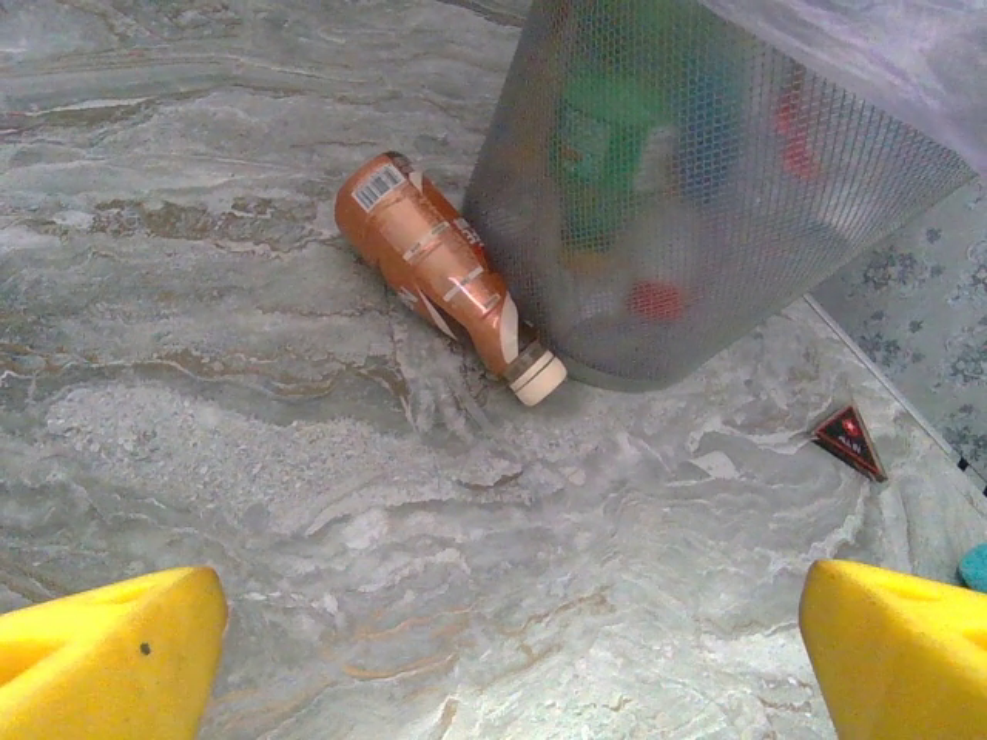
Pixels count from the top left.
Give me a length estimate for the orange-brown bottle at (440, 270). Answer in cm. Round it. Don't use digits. Sixteen centimetres
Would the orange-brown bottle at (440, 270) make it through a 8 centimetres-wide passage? Yes
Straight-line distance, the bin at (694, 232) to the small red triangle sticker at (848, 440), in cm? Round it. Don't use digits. Twenty-six centimetres
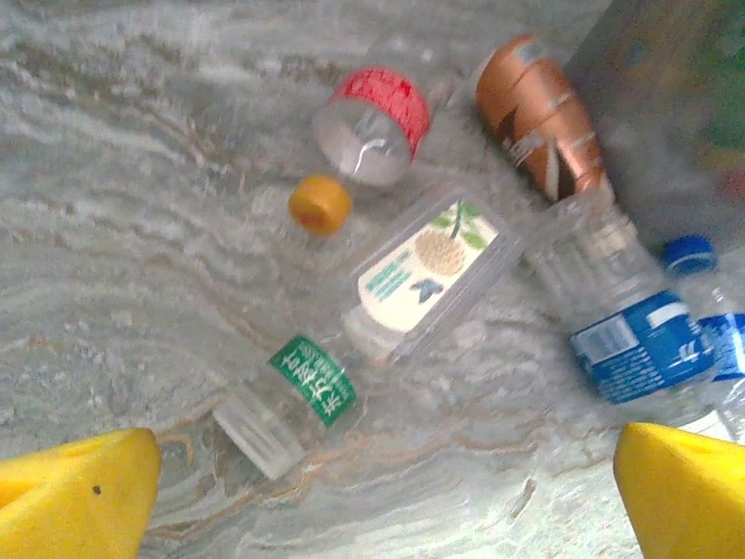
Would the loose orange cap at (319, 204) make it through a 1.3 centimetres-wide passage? No
